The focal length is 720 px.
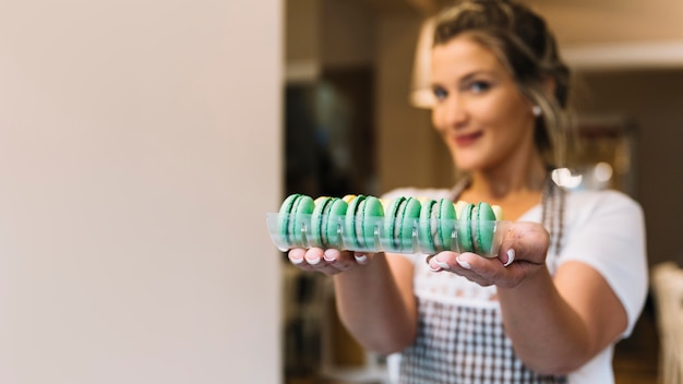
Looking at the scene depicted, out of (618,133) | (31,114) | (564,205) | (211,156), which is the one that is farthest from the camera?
(618,133)

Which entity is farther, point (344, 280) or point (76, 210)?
point (344, 280)

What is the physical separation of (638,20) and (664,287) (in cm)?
213

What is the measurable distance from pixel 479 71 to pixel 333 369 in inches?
117

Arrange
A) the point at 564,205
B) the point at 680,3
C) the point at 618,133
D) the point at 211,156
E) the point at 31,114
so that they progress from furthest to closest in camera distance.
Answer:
the point at 618,133, the point at 680,3, the point at 564,205, the point at 211,156, the point at 31,114

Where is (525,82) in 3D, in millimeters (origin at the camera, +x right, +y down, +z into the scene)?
(307, -183, 1195)

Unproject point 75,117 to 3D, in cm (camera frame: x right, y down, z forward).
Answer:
(-27, -8, 74)

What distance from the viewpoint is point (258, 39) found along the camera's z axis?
1080 millimetres

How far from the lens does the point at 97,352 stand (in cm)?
77

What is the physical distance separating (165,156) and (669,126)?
672cm

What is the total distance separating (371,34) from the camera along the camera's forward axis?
16.1 ft

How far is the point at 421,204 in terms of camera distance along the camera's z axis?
0.62 m

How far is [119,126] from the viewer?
0.80 meters

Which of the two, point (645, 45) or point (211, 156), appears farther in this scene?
point (645, 45)

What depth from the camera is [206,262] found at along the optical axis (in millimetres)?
965

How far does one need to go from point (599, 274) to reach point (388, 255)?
1.07 ft

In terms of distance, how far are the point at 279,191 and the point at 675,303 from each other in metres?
2.66

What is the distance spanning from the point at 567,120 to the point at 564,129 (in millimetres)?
50

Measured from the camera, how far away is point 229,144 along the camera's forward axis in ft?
3.31

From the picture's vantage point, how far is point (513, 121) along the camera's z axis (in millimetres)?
1164

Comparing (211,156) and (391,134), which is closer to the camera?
(211,156)

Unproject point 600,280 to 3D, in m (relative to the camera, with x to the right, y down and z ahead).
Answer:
(0.36, 0.12, 1.00)

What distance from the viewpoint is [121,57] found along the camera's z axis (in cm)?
80
